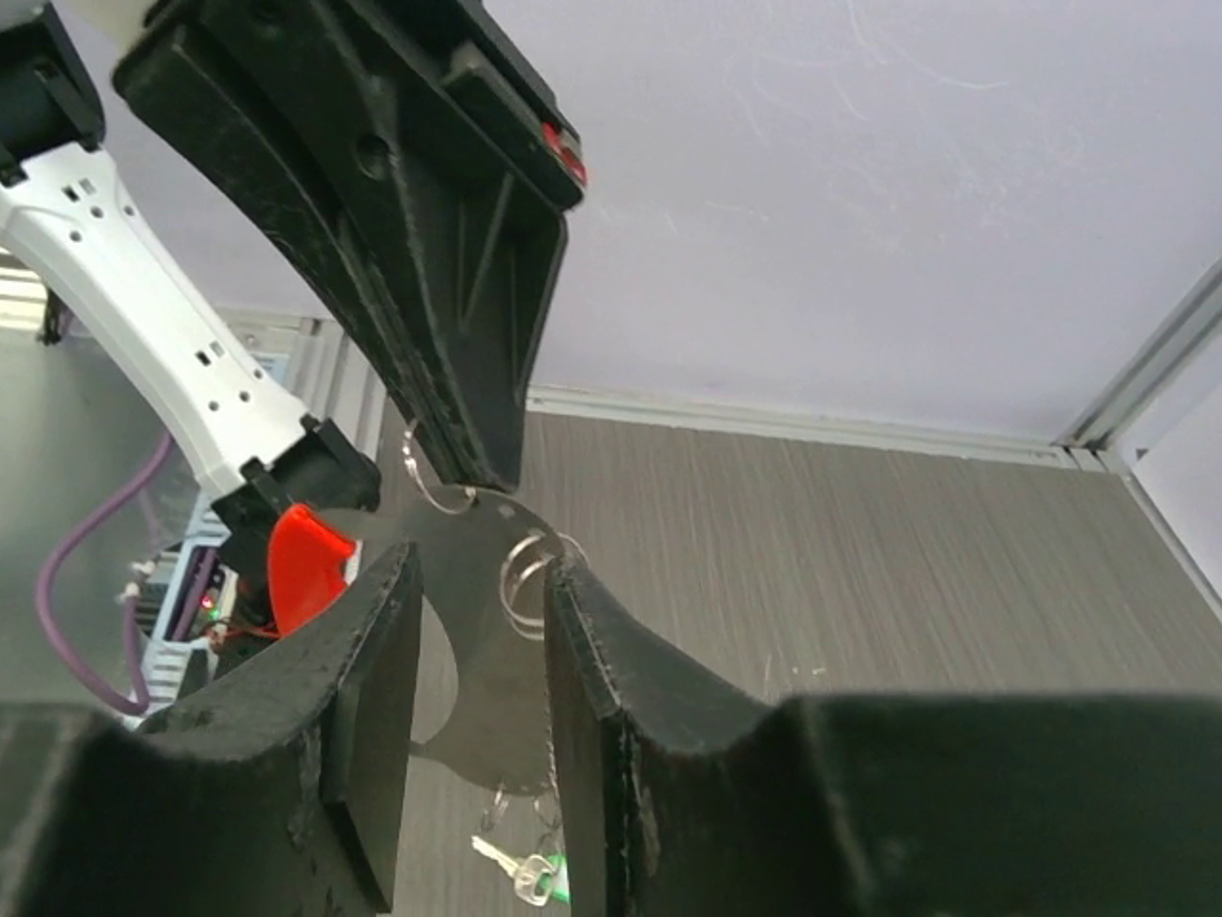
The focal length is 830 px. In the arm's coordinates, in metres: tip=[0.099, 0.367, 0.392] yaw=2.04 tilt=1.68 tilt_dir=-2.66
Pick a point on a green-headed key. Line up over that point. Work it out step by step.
Green-headed key: at (537, 875)
Going straight down, the gripper lands: below the picture
Error right in the picture: about 0.085 m
Error up in the picture: about 0.081 m
Picture right, in the arm's axes = (cos(yaw), sin(yaw)) = (cos(2.04), sin(2.04)) = (-0.452, 0.892)
Picture up, in the arm's axes = (-sin(yaw), cos(yaw)) = (-0.892, -0.452)
Move = error right * picture right + error up * picture up = 0.085 * (-0.452, 0.892) + 0.081 * (-0.892, -0.452) = (-0.111, 0.039) m
New position = tip + move = (0.099, 0.367) + (-0.111, 0.039) = (-0.012, 0.406) m
Length of the move = sqrt((-0.111)^2 + 0.039^2) = 0.118 m
Lined up to begin with (within 0.02 m)? 0.118 >= 0.02, so no
